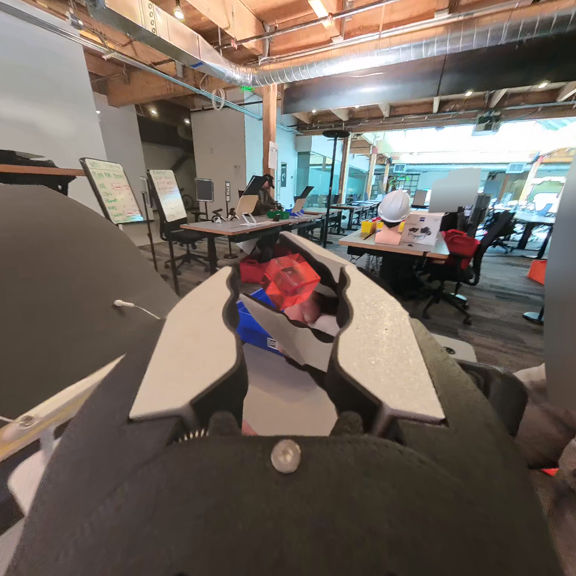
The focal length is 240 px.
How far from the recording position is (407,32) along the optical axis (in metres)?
2.857

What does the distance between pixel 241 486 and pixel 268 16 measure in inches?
209.82

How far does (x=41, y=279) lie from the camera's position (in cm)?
34.2

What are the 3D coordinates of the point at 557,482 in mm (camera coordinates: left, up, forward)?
(-295, -213, 265)

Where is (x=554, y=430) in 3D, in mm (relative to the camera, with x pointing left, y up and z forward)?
(-316, -168, 286)

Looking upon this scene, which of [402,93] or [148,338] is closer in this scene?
[148,338]

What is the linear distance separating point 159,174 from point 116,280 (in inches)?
56.90

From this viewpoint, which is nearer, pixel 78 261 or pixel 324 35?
pixel 78 261

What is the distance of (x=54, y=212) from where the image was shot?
0.437 metres

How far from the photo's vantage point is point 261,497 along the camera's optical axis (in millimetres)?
43

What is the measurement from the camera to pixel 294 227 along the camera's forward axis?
3.702 metres

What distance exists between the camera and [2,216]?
378mm

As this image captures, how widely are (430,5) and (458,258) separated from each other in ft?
10.569

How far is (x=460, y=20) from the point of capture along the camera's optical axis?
261.7 cm

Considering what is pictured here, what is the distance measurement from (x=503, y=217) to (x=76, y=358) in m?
2.768

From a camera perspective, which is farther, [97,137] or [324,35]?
[97,137]

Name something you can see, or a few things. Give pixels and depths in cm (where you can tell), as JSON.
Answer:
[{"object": "blue bin", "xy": [252, 327]}, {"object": "white tabletop", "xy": [280, 396], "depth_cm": 51.1}]

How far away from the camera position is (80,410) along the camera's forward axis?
0.199ft
